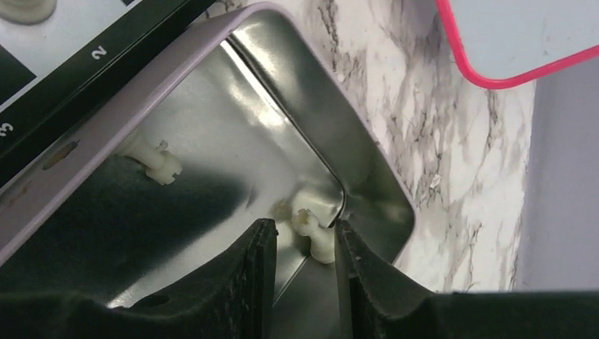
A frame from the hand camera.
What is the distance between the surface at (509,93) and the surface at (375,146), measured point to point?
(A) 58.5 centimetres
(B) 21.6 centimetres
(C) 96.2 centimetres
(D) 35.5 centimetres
B
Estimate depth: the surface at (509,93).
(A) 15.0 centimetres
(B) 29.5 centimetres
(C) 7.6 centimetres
B
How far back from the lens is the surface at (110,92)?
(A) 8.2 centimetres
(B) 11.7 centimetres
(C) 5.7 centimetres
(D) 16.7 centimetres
B
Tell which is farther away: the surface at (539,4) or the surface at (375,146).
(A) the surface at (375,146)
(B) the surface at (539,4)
B
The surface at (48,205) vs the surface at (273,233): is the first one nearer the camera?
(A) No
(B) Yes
B
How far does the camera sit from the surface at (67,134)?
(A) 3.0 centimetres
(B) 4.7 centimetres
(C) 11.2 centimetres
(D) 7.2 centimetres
C
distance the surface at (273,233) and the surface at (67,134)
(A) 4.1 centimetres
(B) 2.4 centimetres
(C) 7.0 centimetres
C
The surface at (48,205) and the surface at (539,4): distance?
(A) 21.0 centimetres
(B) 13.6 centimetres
A
